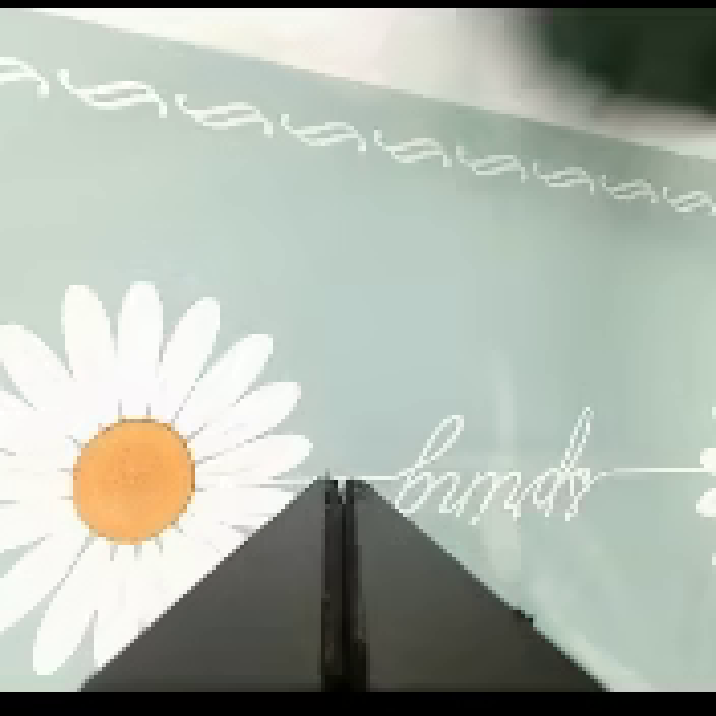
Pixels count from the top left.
Q: Can you tell me whether point x=441, y=372 or point x=628, y=567 is closer to the camera?
A: Point x=441, y=372.
Q: Estimate depth: point x=644, y=433. Measure in cm.
A: Roughly 41 centimetres.
Q: Point x=10, y=469 and point x=506, y=490: which is further from the camera?
A: Point x=506, y=490.
Q: What distance separates point x=579, y=274 from the camera? Measure in cm.
A: Roughly 38 centimetres.
Q: Straight-line distance, point x=441, y=372 to point x=644, y=433? Measure in cm.
A: Roughly 11 centimetres.
Q: distance from camera to point x=246, y=124? Measure in cm.
A: Roughly 31 centimetres.
